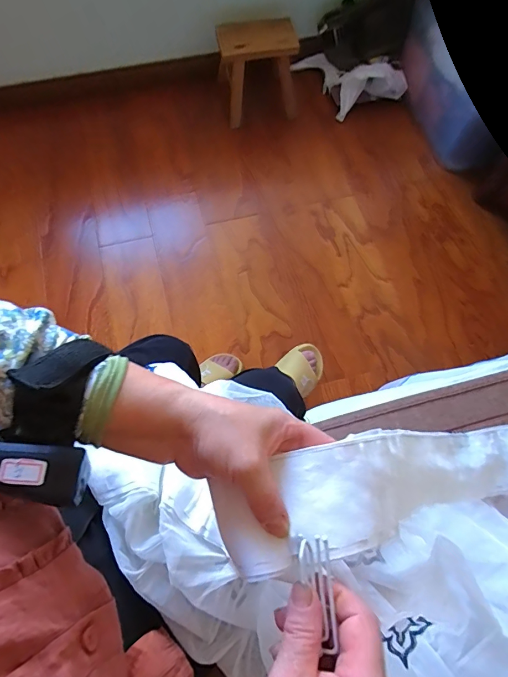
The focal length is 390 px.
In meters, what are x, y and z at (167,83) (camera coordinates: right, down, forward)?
(-0.309, -0.909, 1.384)

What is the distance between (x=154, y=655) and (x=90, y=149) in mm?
1417

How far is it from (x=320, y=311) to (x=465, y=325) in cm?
40.2

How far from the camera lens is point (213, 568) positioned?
0.315 metres

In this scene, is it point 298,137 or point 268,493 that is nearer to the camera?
point 268,493

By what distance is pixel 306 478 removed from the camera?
260 mm

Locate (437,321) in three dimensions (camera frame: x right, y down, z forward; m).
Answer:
(0.524, -0.048, 1.108)

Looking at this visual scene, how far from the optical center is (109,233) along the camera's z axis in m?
1.205

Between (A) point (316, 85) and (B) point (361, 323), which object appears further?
(A) point (316, 85)

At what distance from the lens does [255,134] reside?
1363mm

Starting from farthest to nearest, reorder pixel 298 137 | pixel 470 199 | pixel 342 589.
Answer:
1. pixel 298 137
2. pixel 470 199
3. pixel 342 589

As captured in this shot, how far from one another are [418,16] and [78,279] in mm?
1338

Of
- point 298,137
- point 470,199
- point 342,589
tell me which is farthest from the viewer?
point 298,137

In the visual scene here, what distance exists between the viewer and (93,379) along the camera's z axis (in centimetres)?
23.9

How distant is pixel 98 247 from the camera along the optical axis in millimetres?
1184

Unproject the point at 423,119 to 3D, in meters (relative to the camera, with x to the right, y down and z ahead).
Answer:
(0.589, -0.763, 1.352)

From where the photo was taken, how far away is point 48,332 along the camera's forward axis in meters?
0.249

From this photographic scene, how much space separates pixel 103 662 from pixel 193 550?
0.102m

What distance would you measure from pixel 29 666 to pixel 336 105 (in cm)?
160.9

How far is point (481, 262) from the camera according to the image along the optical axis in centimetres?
119.2

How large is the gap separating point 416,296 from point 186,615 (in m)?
1.048

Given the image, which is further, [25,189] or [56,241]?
[25,189]

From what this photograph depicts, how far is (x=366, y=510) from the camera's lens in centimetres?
25.8
